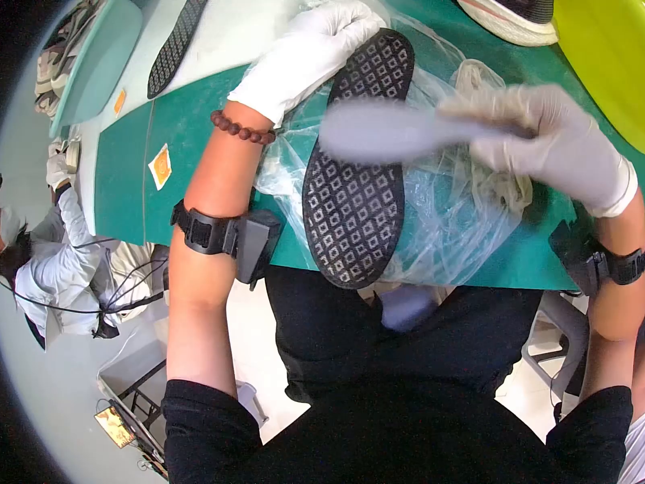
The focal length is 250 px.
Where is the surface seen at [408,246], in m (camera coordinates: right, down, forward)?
(0.075, 0.004, 0.209)

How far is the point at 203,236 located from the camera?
20.1 centimetres

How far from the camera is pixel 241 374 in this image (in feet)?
4.617

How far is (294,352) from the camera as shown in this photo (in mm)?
443

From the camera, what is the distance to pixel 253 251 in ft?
0.700

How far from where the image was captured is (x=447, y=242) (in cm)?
19.7

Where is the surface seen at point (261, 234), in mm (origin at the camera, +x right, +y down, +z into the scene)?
(-52, -6, 205)

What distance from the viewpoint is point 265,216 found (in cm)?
21.5

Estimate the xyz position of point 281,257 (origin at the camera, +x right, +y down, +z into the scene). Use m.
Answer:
(-0.041, 0.015, 0.247)

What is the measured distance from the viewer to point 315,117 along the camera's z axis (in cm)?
20.8

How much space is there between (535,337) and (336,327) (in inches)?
44.06

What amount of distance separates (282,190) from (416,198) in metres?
0.124

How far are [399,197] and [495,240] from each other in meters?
0.099

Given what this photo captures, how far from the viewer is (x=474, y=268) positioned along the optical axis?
19.5 cm

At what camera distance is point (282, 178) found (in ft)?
0.755
